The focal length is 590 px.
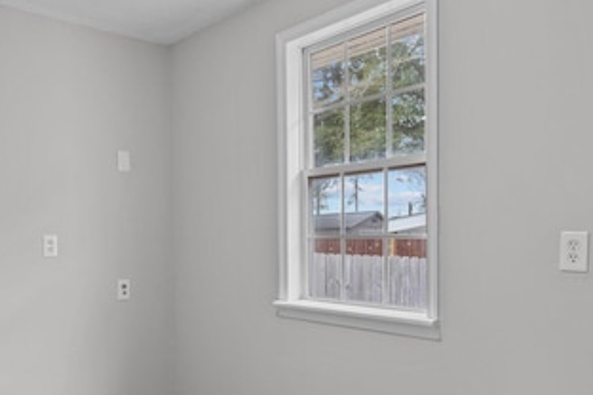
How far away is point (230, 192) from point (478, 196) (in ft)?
5.03

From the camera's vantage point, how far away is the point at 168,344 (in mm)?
3695

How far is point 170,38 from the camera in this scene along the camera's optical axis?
374 centimetres

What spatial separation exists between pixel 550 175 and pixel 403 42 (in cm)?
91

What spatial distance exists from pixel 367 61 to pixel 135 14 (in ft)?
4.67

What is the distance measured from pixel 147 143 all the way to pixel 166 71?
51 cm

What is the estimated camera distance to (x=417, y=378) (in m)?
2.31

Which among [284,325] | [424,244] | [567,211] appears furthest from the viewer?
[284,325]

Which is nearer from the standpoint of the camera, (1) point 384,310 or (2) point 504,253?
(2) point 504,253

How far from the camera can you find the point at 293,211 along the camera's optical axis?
2.99 m

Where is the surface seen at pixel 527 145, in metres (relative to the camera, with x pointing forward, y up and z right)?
(2.06, 0.17, 0.76)

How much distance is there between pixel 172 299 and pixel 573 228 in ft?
8.32

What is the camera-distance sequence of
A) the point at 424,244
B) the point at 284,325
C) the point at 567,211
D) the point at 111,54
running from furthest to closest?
the point at 111,54 → the point at 284,325 → the point at 424,244 → the point at 567,211

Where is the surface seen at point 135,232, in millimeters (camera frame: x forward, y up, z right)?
(3602, -225, -1016)

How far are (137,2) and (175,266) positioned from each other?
1.61 meters

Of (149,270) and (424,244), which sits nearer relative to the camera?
(424,244)

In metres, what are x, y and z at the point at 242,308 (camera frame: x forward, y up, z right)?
(3.20, -0.62, -0.31)

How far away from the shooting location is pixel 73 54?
11.1 feet

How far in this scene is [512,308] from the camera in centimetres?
205

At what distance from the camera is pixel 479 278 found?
7.07ft

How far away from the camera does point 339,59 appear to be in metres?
2.88

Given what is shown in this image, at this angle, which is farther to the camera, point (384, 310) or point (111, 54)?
point (111, 54)

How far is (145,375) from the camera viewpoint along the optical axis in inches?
140
